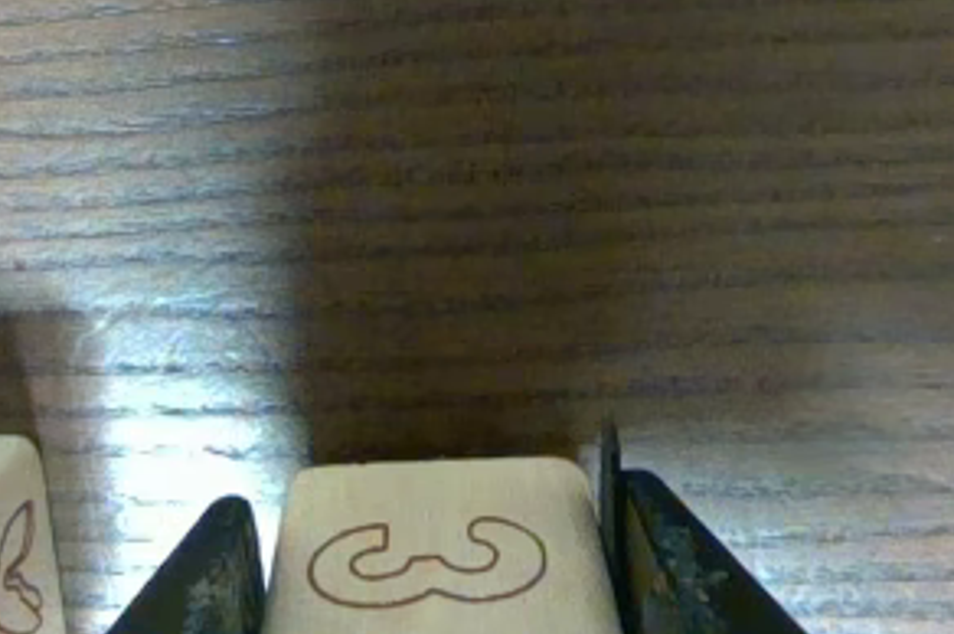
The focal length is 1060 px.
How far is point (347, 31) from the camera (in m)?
0.105
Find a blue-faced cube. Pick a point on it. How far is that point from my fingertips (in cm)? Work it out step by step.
Where the fingertips would meet: at (405, 583), depth ~ 9.5 cm
Blue-faced cube: at (436, 573), depth ~ 8.6 cm
Forward = object depth - fingertip depth = 8.6 - 9.5 = -0.9 cm
Right of the fingertips ~ 0.3 cm
Down from the fingertips ~ -0.4 cm
Total distance = sqrt(forward**2 + right**2 + down**2) = sqrt((-0.9)**2 + 0.3**2 + (-0.4)**2) = 1.0 cm
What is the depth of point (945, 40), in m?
0.100
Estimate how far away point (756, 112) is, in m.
0.103
